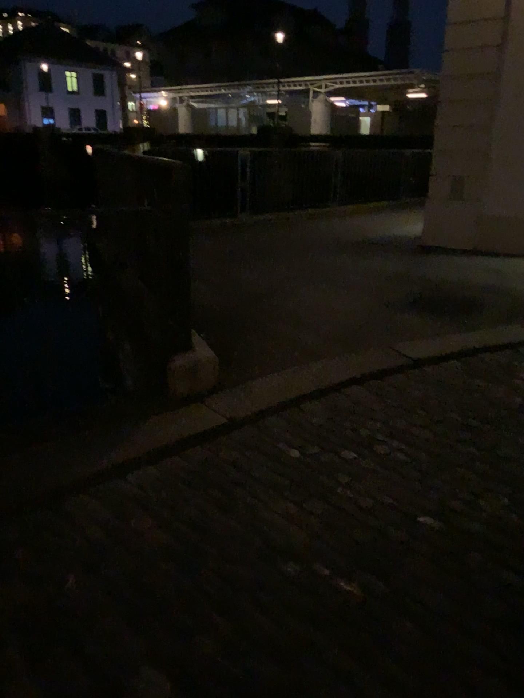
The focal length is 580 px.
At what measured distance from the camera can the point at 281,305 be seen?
471 centimetres

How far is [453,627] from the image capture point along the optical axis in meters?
1.65

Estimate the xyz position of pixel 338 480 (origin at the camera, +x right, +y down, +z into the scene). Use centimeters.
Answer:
(33, 59, 244)

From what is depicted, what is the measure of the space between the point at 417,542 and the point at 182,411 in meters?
1.40

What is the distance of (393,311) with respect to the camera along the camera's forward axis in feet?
15.2

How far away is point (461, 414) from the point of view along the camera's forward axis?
2986mm

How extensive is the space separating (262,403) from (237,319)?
135cm

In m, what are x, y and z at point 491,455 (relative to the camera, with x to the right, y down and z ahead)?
(1.03, 0.51, 2.58)

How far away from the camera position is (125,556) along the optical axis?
6.48 ft

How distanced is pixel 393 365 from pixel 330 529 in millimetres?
1698

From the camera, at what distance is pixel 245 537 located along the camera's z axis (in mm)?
2062

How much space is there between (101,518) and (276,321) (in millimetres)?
2395

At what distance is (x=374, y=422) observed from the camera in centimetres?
293

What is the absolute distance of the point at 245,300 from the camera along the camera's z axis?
484 cm

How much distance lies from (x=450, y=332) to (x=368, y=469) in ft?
6.52

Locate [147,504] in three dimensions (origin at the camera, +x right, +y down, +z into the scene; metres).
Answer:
(-0.45, 0.64, 2.28)

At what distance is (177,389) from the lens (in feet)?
10.4
